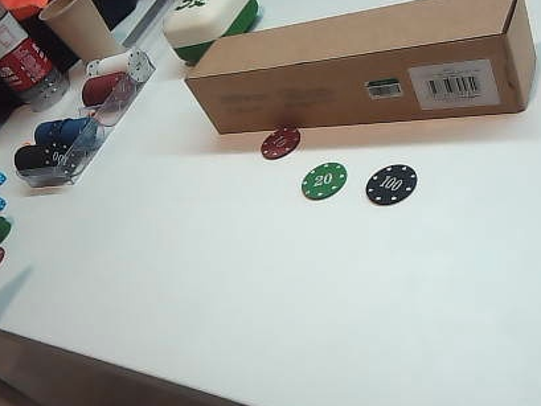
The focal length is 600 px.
Input: Does the paper cup at (80, 20) fall at a range of less than 54 centimeters from the camera? True or false?
Output: false
Input: Please report the distance between the lens and the chip tray at (80, 127). Roughly is fine.
Output: about 68 centimeters
Input: Give me the depth of the box at (365, 61). Roughly is fine.
Output: about 45 centimeters
Input: how far apart the chip tray at (80, 127) and the box at (365, 61)
Roughly is fine.
Output: about 36 centimeters
Input: Estimate the distance between the camera and the point at (368, 199). Roughly is fine.
Output: about 44 centimeters
Input: Looking at this photo, what's the depth of the point at (360, 155)? Roughly is fine.
Output: about 48 centimeters
Input: Estimate depth: the point at (54, 397). Roughly is fine.
Output: about 145 centimeters
Input: Based on this photo, what's the distance between the point at (337, 204) and the point at (54, 397)? Roughly is fine.
Output: about 124 centimeters
